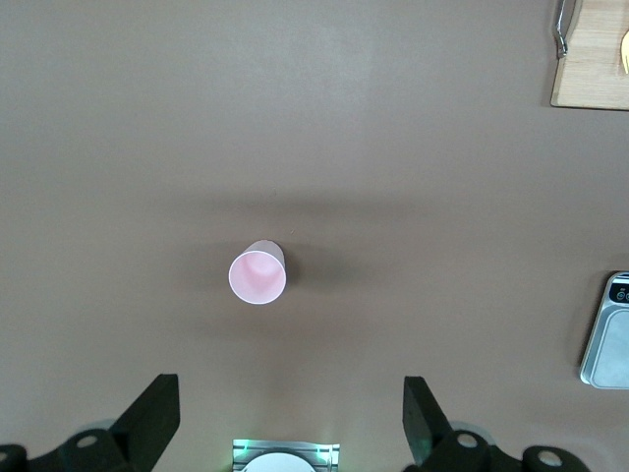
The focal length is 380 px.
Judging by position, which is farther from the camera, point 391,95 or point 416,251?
point 416,251

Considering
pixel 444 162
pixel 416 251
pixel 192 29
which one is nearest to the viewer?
pixel 192 29

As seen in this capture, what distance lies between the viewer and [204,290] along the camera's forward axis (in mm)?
599

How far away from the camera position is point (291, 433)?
68.7 cm

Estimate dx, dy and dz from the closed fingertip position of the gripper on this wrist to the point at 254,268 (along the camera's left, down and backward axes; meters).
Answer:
(0.084, -0.019, -0.405)

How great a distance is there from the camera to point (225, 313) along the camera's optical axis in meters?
0.61

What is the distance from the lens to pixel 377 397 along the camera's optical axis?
0.67 meters

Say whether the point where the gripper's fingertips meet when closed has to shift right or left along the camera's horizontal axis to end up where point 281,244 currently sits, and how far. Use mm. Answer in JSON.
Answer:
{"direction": "left", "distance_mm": 44}

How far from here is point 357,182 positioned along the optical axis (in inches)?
21.57

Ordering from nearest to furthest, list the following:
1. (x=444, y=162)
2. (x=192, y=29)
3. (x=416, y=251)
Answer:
(x=192, y=29)
(x=444, y=162)
(x=416, y=251)

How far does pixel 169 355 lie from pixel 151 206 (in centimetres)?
25.4

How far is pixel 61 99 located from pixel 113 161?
0.330ft

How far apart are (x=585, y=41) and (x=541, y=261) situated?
30.5cm

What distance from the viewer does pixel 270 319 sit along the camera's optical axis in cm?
61.5

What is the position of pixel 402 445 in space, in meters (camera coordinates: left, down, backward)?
(-0.157, 0.380, -0.699)

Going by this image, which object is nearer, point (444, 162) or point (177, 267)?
point (444, 162)

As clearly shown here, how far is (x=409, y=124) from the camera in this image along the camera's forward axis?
1.718 ft

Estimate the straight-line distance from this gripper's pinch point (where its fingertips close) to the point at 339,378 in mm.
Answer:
519

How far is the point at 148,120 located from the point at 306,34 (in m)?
0.24

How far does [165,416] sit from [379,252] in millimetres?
471

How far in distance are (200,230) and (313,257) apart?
0.566ft

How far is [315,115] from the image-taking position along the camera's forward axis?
51.9cm

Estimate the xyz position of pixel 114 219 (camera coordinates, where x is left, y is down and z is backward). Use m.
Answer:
(0.301, -0.030, -0.561)

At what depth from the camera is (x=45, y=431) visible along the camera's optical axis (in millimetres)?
681

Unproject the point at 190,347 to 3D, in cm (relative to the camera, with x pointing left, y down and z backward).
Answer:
(21.1, 17.8, -63.0)

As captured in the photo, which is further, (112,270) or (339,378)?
(339,378)

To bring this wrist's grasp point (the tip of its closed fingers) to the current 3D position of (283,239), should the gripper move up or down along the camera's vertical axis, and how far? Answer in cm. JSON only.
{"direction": "up", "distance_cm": 6.3}
